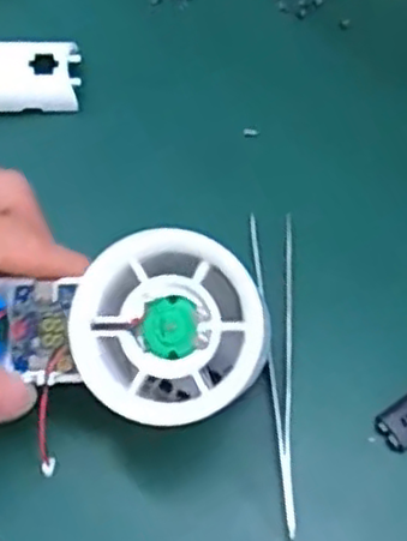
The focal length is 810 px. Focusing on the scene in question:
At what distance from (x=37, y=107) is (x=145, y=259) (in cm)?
13.2

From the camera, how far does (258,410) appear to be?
291mm

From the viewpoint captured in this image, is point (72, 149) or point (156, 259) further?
point (72, 149)

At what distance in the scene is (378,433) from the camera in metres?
0.29

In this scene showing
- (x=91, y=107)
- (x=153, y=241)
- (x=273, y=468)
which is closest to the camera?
(x=153, y=241)

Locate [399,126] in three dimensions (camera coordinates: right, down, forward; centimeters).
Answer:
(8.4, -6.2, 34.5)

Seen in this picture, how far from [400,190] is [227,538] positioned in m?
0.15

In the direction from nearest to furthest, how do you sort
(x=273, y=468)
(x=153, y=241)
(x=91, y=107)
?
(x=153, y=241), (x=273, y=468), (x=91, y=107)

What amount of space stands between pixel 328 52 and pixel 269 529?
8.30 inches

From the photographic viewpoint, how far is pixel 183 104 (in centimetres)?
35.2

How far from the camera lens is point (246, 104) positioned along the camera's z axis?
35.2 cm

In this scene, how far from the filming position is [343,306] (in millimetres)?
310

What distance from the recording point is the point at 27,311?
0.27 m

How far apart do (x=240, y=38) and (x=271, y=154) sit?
0.06m

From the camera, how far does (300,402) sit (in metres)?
0.29

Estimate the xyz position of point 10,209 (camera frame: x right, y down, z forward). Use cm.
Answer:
(-6.4, -2.0, 27.1)

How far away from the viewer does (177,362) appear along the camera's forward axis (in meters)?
0.25

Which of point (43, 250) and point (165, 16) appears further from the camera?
point (165, 16)

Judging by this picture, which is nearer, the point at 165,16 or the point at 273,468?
the point at 273,468

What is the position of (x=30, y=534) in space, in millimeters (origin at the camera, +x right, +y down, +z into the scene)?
(-58, 90, 281)

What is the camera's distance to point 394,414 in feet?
0.94

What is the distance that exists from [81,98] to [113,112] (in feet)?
0.05
